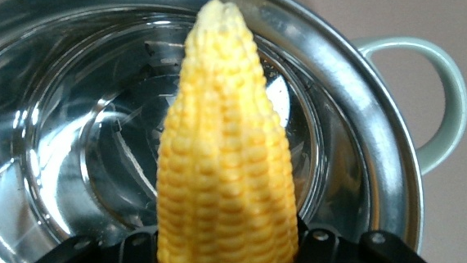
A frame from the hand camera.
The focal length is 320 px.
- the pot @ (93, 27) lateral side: Left.
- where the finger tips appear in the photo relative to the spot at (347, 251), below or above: Above.
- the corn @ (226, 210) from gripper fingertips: 0.079 m.
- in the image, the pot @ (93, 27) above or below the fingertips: Above.
